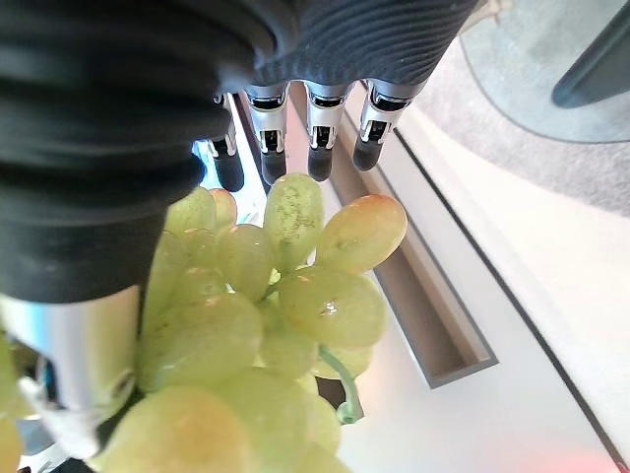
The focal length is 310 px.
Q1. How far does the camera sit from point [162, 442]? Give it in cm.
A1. 5.5 centimeters.

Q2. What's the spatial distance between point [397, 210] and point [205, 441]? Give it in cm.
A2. 8.5 centimeters.

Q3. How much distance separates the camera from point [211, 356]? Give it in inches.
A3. 3.1 inches.

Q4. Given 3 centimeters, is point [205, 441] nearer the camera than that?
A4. No.

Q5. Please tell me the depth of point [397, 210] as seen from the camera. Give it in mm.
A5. 105 millimeters.

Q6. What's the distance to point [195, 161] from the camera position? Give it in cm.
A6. 6.1 centimeters.

